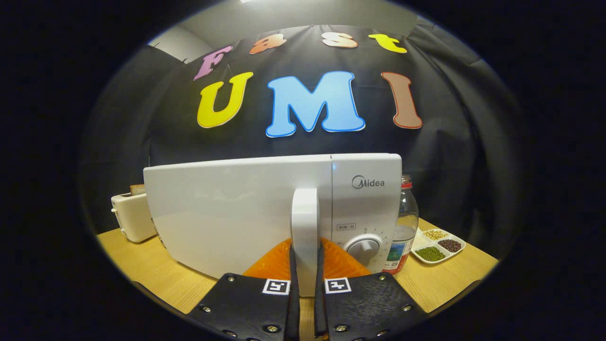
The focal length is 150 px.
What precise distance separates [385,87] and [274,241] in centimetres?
65.9

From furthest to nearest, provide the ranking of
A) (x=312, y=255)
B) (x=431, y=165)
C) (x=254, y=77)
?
(x=254, y=77)
(x=431, y=165)
(x=312, y=255)

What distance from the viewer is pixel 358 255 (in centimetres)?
13.9

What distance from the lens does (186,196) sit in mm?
145

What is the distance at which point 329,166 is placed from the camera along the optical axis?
134mm

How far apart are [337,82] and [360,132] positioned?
24.8 cm

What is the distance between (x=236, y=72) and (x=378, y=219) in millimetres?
872

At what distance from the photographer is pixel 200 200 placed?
0.14 m

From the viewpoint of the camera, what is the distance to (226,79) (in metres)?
0.54

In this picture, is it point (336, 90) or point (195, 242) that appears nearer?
point (195, 242)

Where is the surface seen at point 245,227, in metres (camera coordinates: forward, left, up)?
(0.145, 0.064, -0.061)

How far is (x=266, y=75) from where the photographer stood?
0.52m

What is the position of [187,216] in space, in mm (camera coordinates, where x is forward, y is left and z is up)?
(150, 154, -58)

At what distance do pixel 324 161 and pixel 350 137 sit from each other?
0.39 m

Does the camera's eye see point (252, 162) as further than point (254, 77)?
No

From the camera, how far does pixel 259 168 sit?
13.7 cm

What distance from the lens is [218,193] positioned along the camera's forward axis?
0.467 feet

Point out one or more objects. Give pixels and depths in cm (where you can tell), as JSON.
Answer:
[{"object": "white divided dish", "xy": [438, 246]}, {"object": "toaster", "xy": [133, 215]}, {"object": "clear jar", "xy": [406, 223]}, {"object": "table", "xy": [142, 265]}, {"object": "dial", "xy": [363, 246], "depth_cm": 13.5}]
